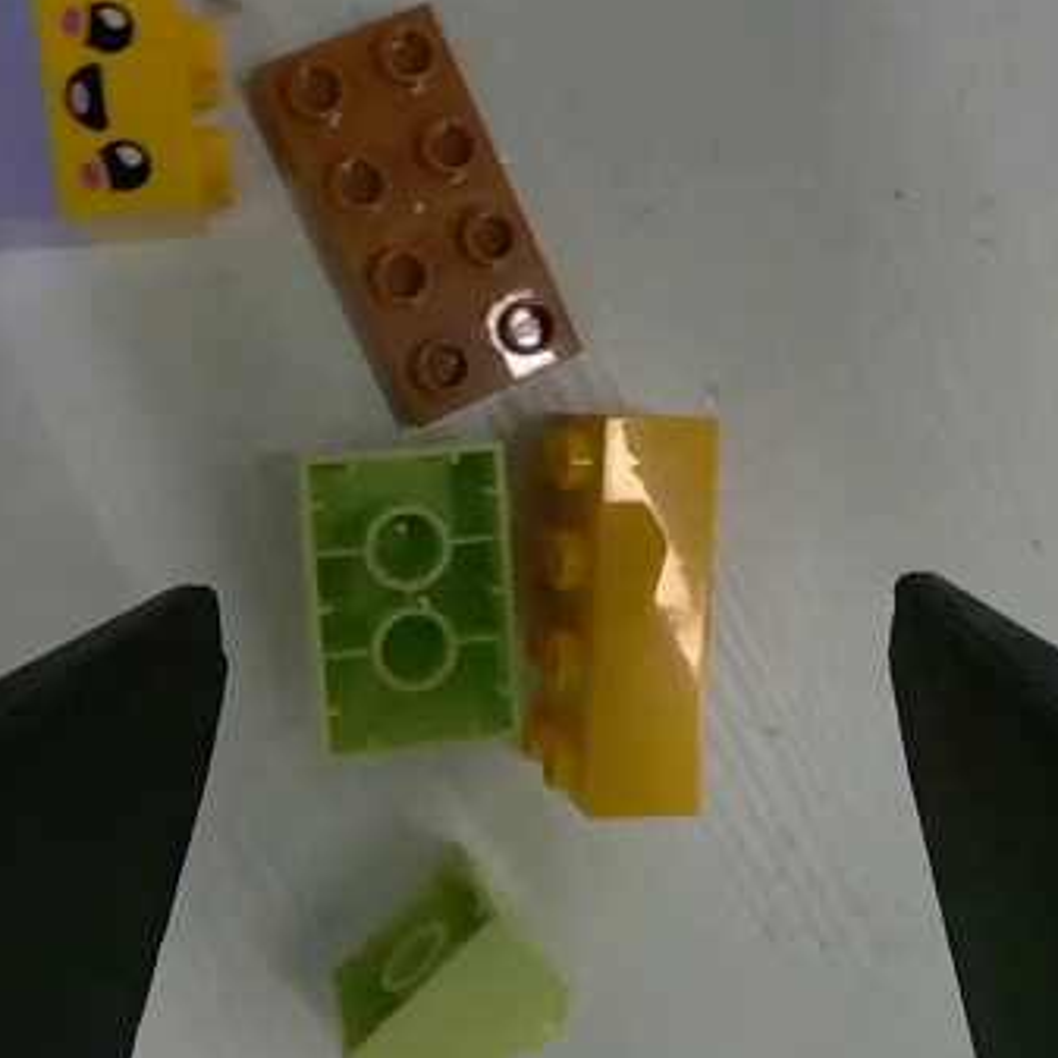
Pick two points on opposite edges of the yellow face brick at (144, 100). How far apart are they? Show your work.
Real size ~ 2.6 cm
Edge pixels: (50, 113), (222, 91)
Apparent size = sqrt((222 - 50)**2 + (113 - 91)**2) = 173 px
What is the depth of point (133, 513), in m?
0.202
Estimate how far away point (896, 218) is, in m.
0.238
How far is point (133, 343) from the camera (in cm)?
20.1
